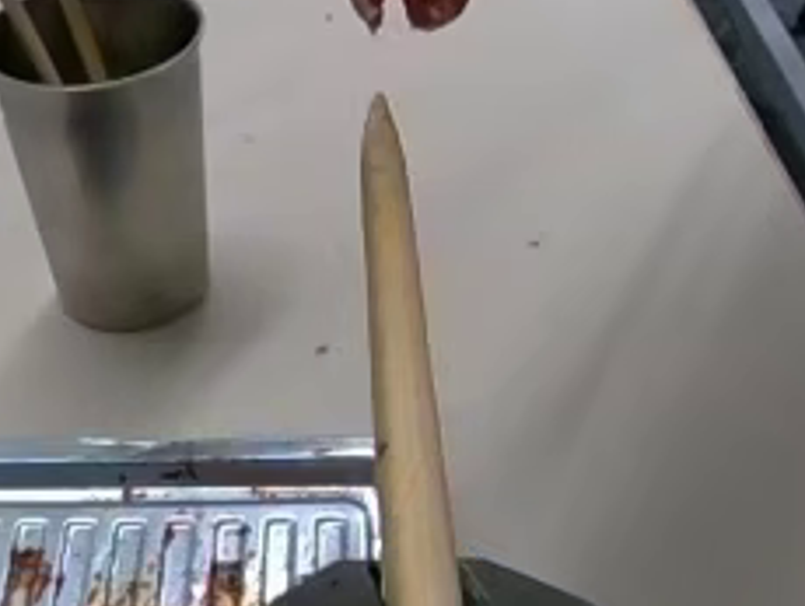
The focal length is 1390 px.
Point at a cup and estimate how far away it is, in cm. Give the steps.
Pixel: (110, 152)
Opposite edges: (25, 185), (201, 126)
Span in pixels = sqrt((201 - 25)^2 + (185 - 126)^2) = 186 px
True span: about 5.1 cm
Depth = focal length * true span / span in pixels = 1390 * 5.1 / 186 = 38.1 cm
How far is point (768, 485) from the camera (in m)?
0.35
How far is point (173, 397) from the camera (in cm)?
39.1
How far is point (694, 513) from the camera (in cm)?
34.4
